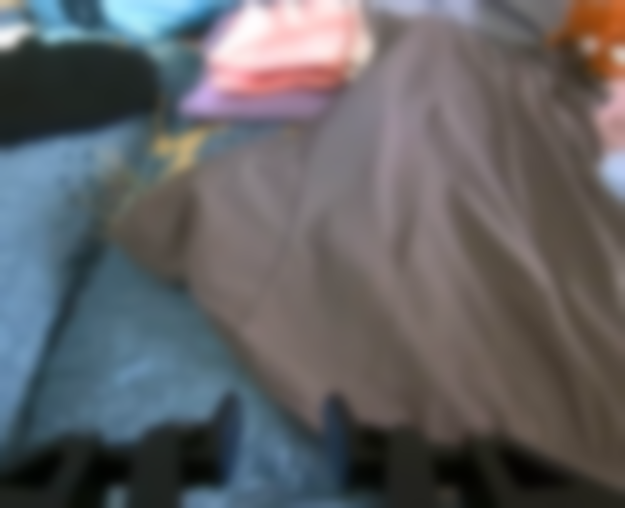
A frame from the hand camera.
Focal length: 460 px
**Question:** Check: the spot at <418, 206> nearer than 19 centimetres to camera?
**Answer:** no

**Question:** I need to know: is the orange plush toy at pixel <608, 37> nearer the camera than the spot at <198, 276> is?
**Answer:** no

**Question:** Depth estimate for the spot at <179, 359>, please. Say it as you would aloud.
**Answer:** twenty-seven centimetres

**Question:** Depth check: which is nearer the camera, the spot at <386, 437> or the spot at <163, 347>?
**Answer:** the spot at <386, 437>

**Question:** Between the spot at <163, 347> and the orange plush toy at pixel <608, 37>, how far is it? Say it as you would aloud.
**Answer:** sixty-six centimetres

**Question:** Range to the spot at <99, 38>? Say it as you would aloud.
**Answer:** forty-seven centimetres

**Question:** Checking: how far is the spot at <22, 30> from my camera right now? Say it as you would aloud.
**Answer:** forty-five centimetres

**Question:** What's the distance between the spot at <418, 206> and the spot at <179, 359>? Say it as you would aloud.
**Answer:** twenty centimetres

